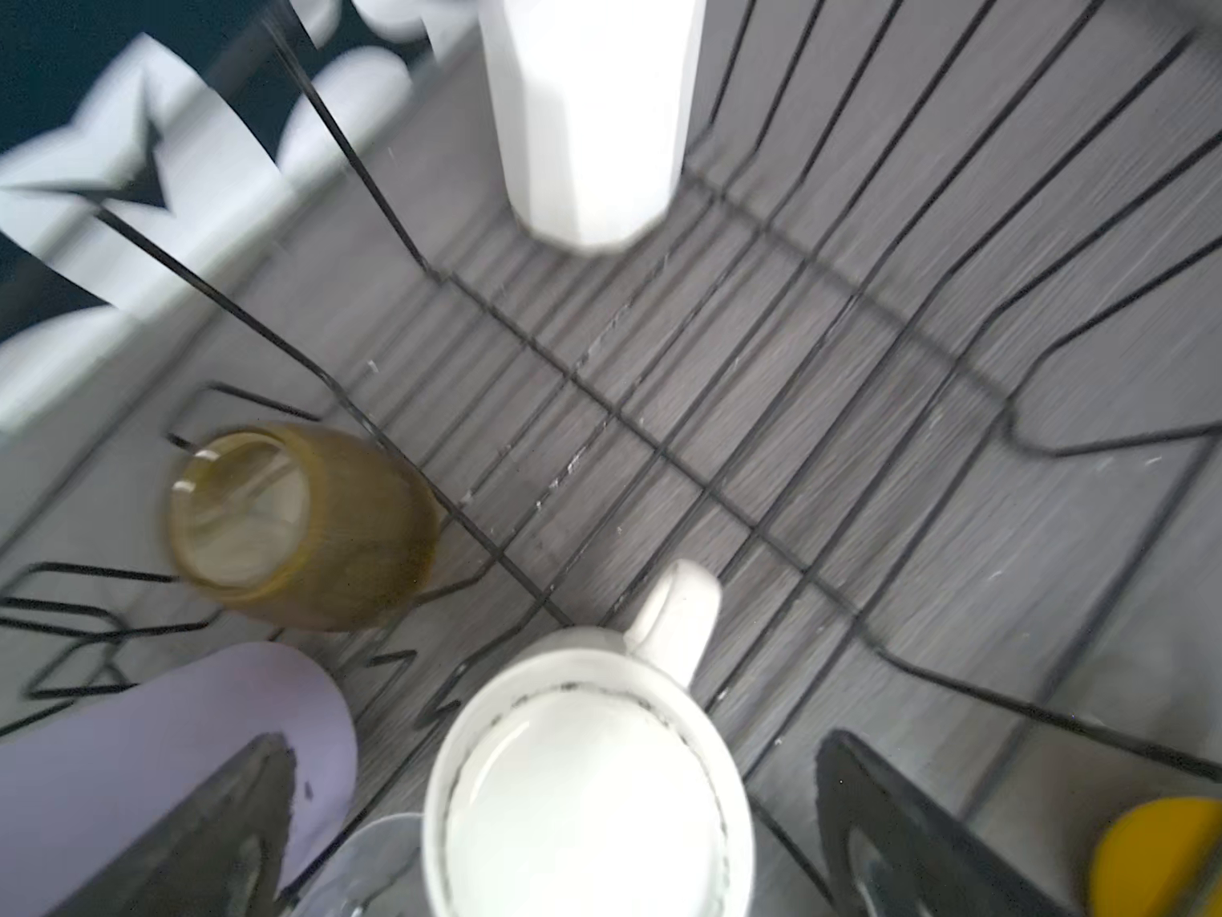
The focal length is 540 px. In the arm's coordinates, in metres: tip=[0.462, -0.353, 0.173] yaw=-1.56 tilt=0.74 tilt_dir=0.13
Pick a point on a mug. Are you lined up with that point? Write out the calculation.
Mug: pixel (585, 810)
Going straight down, the gripper lands at: (562, 725)
Error right in the picture ≈ 0.005 m
Error up in the picture ≈ -0.018 m
Picture right, in the arm's axes = (cos(yaw), sin(yaw)) = (cos(-1.56), sin(-1.56)) = (0.011, -1.000)
Picture up, in the arm's axes = (-sin(yaw), cos(yaw)) = (1.000, 0.011)
Move = error right × picture right + error up × picture up = 0.005 × (0.011, -1.000) + (-0.018) × (1.000, 0.011) = (-0.018, -0.005) m
Goal = tip + move = (0.462, -0.353) + (-0.018, -0.005) = (0.444, -0.358) m
Distance to move = √((-0.018)² + (-0.005)²) = 0.019 m
Lined up (within 0.02 m)? 0.019 < 0.02, so yes
